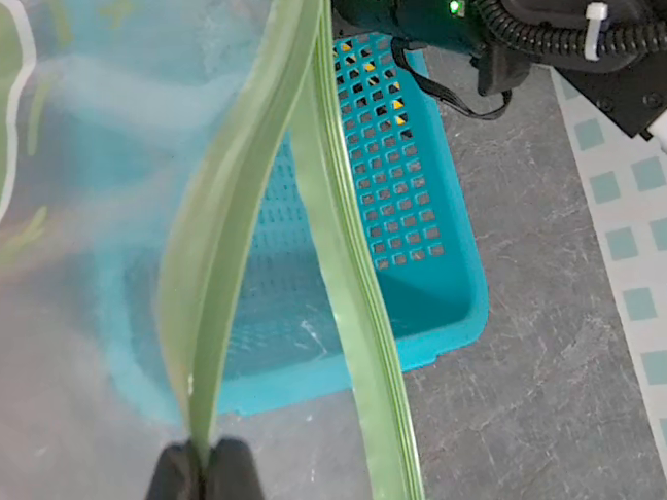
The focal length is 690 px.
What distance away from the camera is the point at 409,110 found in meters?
0.489

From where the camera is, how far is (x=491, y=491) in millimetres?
595

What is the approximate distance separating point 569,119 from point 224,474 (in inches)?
33.16

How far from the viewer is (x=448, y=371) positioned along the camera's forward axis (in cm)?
59.2

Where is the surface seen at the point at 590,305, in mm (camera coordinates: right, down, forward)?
(239, 40, 754)

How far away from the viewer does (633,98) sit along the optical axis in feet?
0.942

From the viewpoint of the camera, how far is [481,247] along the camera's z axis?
2.163 feet

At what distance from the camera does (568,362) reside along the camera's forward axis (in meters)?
0.704

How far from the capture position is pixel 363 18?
34.6 cm

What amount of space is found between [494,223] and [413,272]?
218 millimetres

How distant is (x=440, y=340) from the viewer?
1.430 feet

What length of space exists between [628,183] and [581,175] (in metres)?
0.065

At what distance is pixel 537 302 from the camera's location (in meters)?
0.697

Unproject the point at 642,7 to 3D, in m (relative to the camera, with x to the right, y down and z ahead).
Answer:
(0.116, -0.088, 0.279)

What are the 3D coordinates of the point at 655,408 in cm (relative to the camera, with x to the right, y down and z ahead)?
(31.7, 13.9, 83.4)
